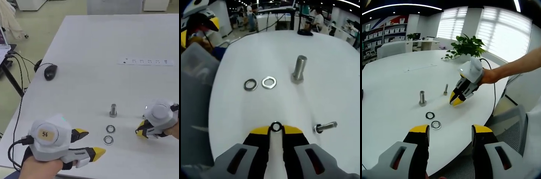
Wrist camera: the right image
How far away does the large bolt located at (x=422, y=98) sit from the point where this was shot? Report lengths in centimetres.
28.9
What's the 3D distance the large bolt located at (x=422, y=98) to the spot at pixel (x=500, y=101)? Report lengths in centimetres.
216.5
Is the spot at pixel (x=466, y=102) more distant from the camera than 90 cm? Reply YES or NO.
NO
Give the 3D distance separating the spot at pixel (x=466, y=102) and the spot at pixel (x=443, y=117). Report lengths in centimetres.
15.2
